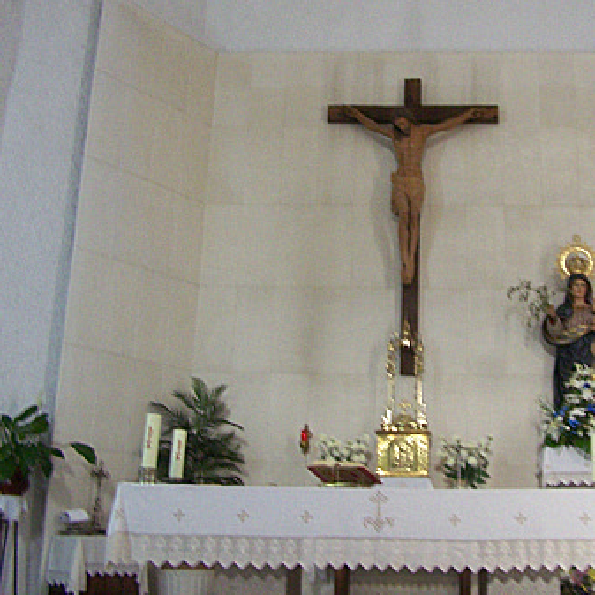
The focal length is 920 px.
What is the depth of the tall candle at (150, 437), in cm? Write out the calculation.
Edge pixels: (154, 412), (147, 468)
Actual size ≈ 30.5 cm
Size in the image = √((154 - 147)² + (468 - 412)²) = 56 px
Depth = focal length × actual size / size in the image = 920 × 30.5 / 56 = 501.1 cm
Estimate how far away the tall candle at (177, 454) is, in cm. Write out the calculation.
Edge pixels: (180, 428), (175, 481)
Actual size ≈ 29.2 cm
Size in the image = √((180 - 175)² + (481 - 428)²) = 53 px
Depth = focal length × actual size / size in the image = 920 × 29.2 / 53 = 506.9 cm
